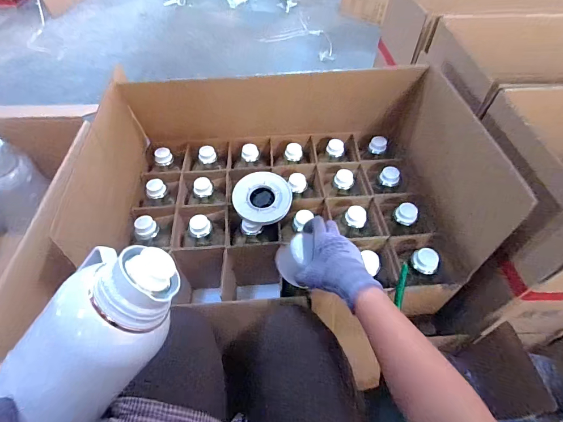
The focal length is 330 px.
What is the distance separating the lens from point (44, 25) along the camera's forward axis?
194.6cm

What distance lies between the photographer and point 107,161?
1.931ft

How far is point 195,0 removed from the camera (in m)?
2.19

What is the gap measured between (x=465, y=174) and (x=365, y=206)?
0.21m

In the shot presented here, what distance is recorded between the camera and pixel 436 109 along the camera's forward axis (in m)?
0.67

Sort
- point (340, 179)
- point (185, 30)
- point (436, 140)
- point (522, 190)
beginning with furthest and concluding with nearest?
point (185, 30), point (340, 179), point (436, 140), point (522, 190)

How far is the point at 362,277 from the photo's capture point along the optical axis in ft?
1.55

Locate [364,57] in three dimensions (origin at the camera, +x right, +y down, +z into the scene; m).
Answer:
(0.526, -0.985, 2.071)

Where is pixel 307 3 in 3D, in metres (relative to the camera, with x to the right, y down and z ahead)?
(0.172, -1.413, 2.167)

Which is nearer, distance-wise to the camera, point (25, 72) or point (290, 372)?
point (290, 372)

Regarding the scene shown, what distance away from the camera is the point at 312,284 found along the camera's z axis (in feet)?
1.65

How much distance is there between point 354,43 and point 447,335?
1922mm

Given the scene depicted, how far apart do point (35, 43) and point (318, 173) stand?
2.05 m

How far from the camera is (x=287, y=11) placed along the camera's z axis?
2.11 metres

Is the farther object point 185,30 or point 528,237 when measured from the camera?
point 185,30

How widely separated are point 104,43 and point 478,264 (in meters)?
2.21

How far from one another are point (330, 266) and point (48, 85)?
6.260ft

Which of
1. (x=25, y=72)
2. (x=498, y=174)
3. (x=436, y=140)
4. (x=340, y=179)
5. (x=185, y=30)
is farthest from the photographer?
(x=185, y=30)

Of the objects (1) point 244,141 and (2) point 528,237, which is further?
(1) point 244,141

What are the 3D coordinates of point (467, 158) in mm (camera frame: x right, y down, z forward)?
(325, -94, 587)

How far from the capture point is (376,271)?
63.8 centimetres

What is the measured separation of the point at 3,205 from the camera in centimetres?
71.7

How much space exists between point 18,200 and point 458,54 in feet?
3.35
